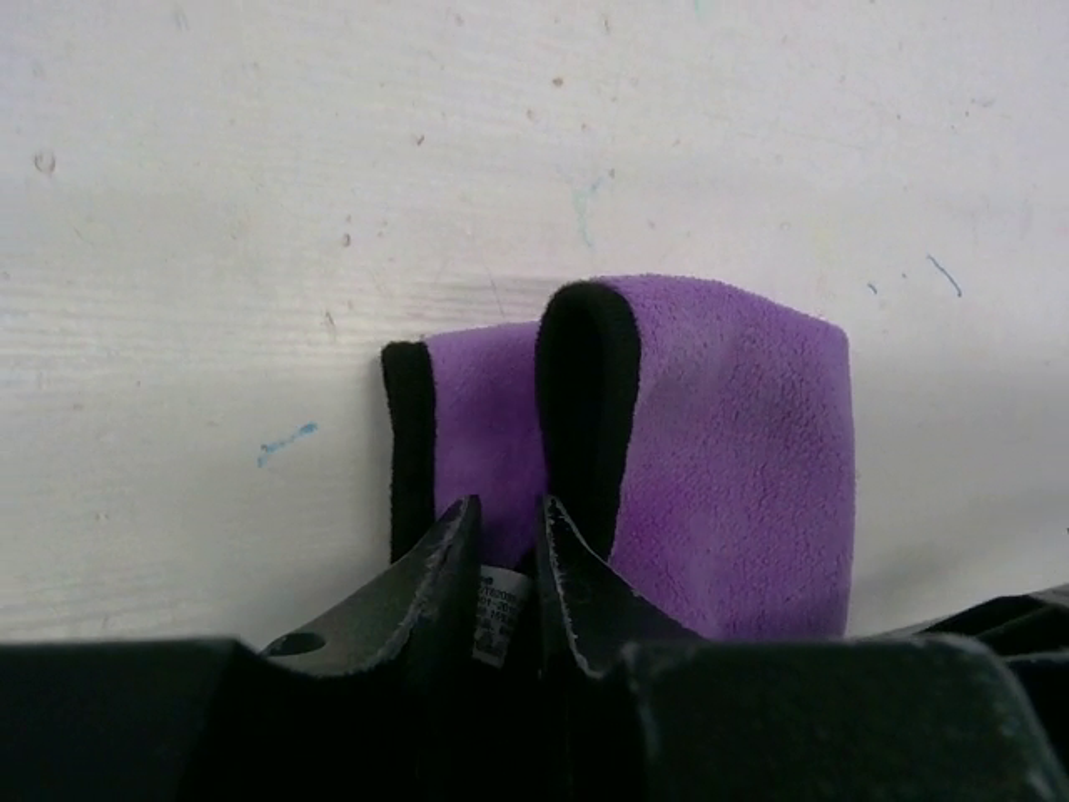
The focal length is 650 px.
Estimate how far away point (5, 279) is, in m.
0.136
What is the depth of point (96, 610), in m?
0.137
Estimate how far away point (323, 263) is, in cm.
16.3
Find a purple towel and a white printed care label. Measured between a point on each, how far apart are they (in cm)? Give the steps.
Purple towel: at (695, 433), depth ≈ 17.5 cm
White printed care label: at (503, 588), depth ≈ 13.9 cm
Difference across the image ≈ 5.9 cm
Depth difference = 17.5 − 13.9 = 3.6 cm
Straight-line distance = √(difference across the image² + depth difference²) = √(5.9² + 3.6²) = 6.9 cm
